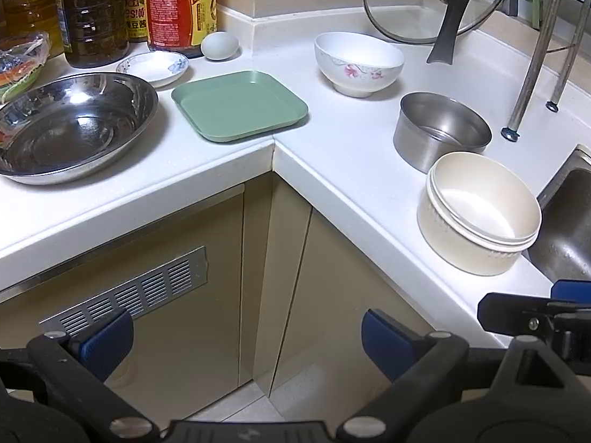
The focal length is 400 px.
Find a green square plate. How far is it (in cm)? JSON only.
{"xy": [247, 103], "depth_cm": 47.9}
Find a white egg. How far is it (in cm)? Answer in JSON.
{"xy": [220, 45], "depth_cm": 55.8}
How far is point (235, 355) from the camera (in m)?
0.80
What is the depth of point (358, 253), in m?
0.40
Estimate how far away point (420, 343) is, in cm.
10.1
